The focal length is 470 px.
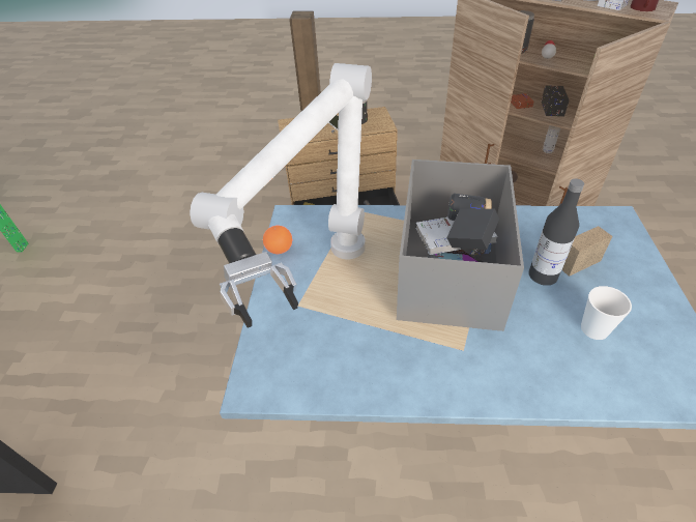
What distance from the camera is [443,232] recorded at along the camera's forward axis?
1199mm

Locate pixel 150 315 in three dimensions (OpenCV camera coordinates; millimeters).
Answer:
(-938, 258, 2253)

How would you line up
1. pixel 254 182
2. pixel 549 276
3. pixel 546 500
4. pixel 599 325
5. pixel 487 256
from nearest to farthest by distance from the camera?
1. pixel 254 182
2. pixel 599 325
3. pixel 549 276
4. pixel 487 256
5. pixel 546 500

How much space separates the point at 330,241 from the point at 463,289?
1.424ft

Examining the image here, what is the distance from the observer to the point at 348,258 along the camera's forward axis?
1304mm

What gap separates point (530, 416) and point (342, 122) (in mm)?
781

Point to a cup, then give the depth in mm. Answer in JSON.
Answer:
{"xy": [607, 303], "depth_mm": 1085}

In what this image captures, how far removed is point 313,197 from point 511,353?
1594 millimetres

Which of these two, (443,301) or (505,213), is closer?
(443,301)

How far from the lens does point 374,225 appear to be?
1.410 m

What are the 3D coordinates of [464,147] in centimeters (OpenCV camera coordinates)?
(56.0, -54.5, 222.3)

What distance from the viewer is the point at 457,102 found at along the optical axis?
2145 mm

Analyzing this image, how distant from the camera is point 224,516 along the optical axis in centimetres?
161.0

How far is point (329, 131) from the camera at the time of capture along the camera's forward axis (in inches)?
90.45

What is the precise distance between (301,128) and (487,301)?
565 mm

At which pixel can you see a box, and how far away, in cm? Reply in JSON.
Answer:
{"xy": [586, 250], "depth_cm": 117.7}

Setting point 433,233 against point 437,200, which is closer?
point 433,233

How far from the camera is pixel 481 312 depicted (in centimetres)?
108.0

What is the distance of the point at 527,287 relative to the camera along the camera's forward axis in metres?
1.210

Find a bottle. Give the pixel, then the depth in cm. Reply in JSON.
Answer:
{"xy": [556, 237], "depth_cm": 109.8}
